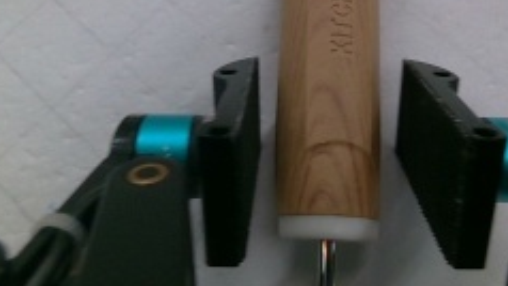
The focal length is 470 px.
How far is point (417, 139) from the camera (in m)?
0.09
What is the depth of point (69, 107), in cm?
11.4
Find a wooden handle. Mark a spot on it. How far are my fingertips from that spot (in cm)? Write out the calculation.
Where the fingertips would meet: at (325, 109), depth ≈ 11.4 cm
Wooden handle: at (327, 103), depth ≈ 8.3 cm
Forward = object depth - fingertip depth = 8.3 - 11.4 = -3.1 cm
Right of the fingertips ≈ -0.2 cm
Down from the fingertips ≈ -0.3 cm
Straight-line distance = sqrt(forward^2 + right^2 + down^2) = sqrt((-3.1)^2 + (-0.2)^2 + (-0.3)^2) = 3.1 cm
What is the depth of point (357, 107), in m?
0.08
